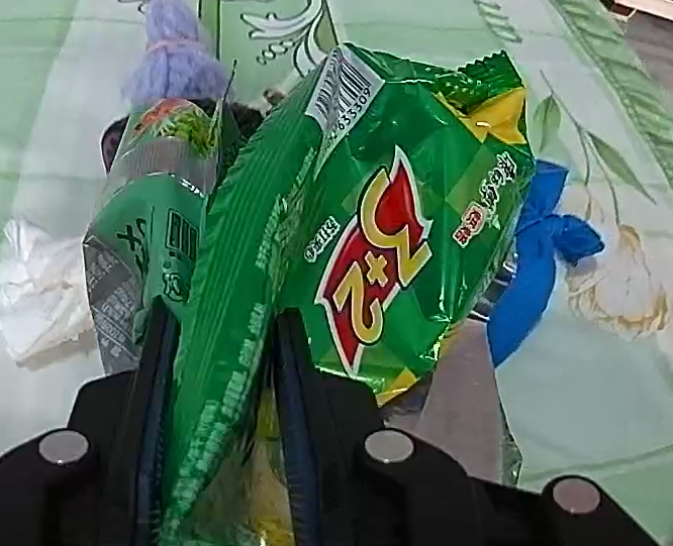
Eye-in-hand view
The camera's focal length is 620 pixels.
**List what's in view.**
Green wrappers, a blue knotted item, a lavender fuzzy bundle, a crumpled white item, a patterned green cloth or cover, and a black gripper.

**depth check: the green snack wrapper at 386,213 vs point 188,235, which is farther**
The green snack wrapper at 386,213 is the more distant one.

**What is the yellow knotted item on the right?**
The knotted item there is blue, not yellow.

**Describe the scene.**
A black two-fingered gripper is holding a shiny green wrapper with a red and yellow "3+2" logo. Around it are another green package, a knotted blue item, a fuzzy lavender bundle and a crumpled white item. They sit on a pale green surface with a leaf and flower pattern.

